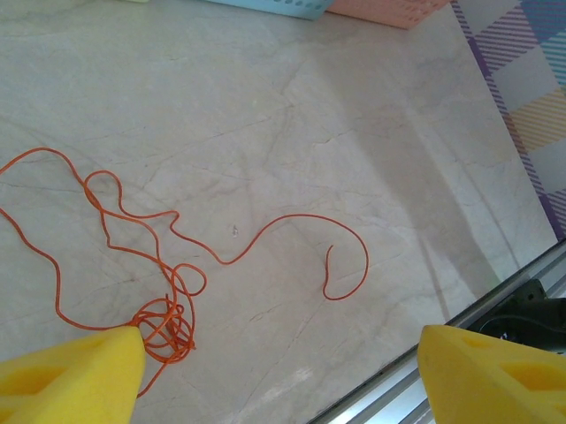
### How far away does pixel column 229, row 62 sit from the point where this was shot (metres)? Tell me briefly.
Approximately 0.343m.

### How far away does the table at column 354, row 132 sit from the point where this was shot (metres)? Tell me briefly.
Approximately 0.408m.

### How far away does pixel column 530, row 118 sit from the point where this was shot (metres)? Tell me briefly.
Approximately 0.660m.

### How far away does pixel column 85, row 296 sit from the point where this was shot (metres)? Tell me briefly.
Approximately 0.226m.

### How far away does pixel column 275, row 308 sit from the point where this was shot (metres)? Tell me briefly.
Approximately 0.291m.

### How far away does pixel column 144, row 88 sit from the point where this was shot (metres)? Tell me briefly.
Approximately 0.289m.

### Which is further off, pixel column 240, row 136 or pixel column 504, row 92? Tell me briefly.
Pixel column 504, row 92 is the more distant one.

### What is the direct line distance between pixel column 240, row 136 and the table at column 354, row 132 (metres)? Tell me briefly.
Around 0.152m.

